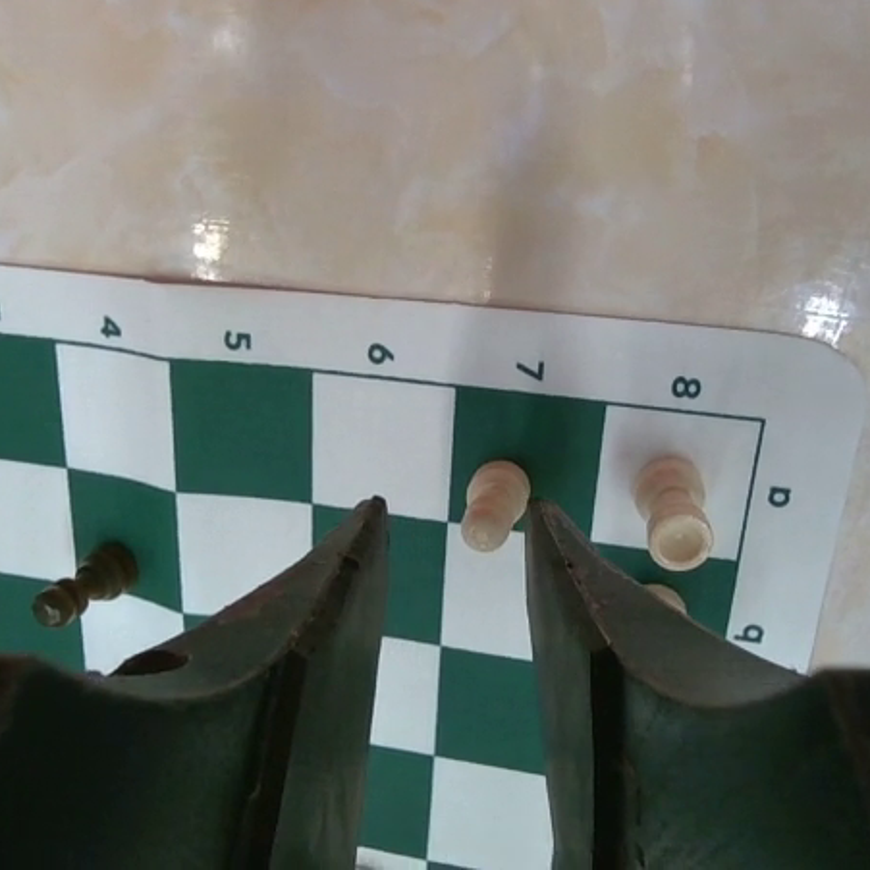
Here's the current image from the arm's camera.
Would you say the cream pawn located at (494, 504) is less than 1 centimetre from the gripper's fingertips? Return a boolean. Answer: False
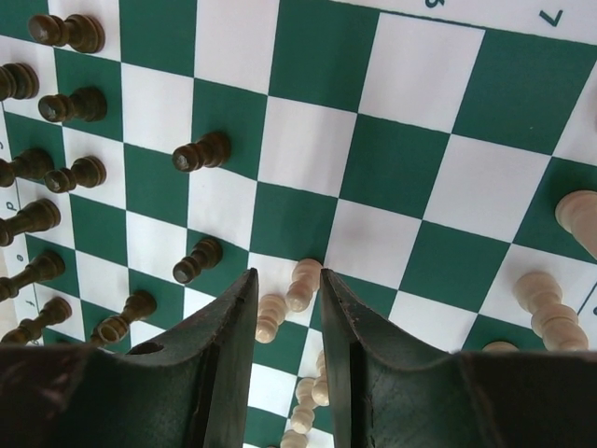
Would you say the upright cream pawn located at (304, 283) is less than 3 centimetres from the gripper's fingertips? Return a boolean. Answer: True
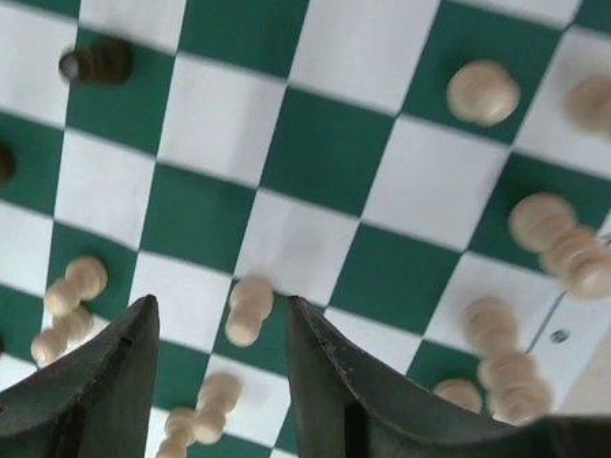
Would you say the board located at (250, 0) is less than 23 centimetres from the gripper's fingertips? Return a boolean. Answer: True
